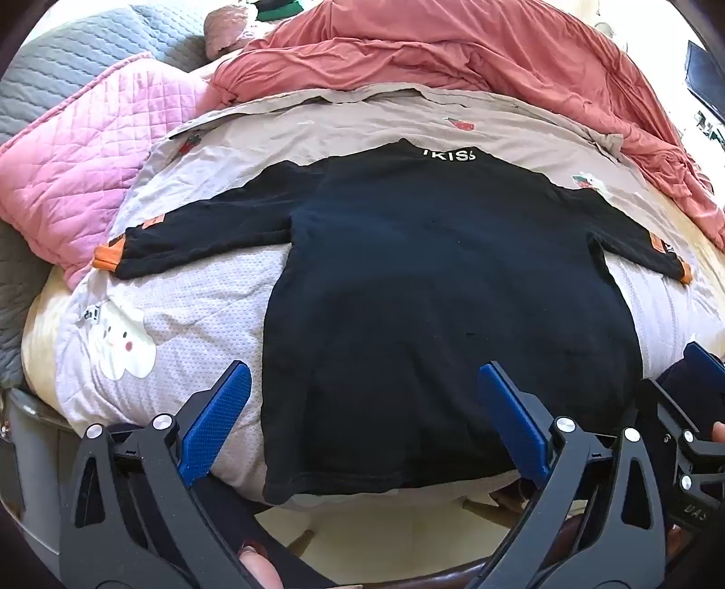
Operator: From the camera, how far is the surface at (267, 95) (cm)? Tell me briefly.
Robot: Measured from the camera, the surface at (267, 95) is 55.2 cm away.
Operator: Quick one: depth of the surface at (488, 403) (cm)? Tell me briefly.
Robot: The surface at (488, 403) lies at roughly 10.0 cm from the camera.
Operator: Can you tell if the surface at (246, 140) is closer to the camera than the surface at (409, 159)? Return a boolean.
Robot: False
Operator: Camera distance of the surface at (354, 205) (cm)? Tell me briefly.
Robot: The camera is separated from the surface at (354, 205) by 32.5 cm.
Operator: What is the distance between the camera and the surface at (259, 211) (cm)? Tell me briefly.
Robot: The estimated depth of the surface at (259, 211) from the camera is 32.5 cm.
